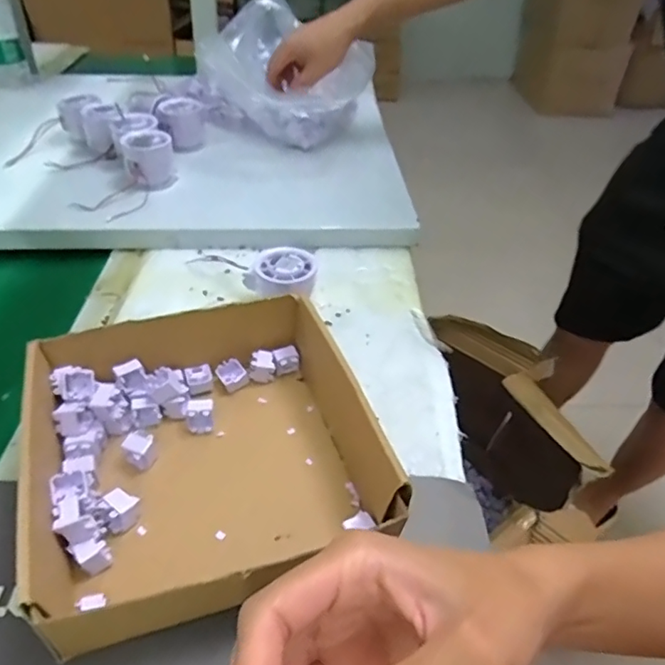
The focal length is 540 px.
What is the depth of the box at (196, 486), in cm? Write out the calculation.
Opposite edges: (17, 594), (405, 471)
Real size ~ 27.5 cm
Apparent size = sqrt((405 - 17)**2 + (594 - 471)**2) = 407 px
Distance = focal length * real size / apparent size = 540 * 27.5 / 407 = 36.5 cm
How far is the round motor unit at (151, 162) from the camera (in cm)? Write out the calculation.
Opposite edges: (149, 128), (150, 189)
Real size ~ 7.4 cm
Apparent size = sqrt((150 - 149)**2 + (189 - 128)**2) = 61 px
Distance = focal length * real size / apparent size = 540 * 7.4 / 61 = 65.5 cm
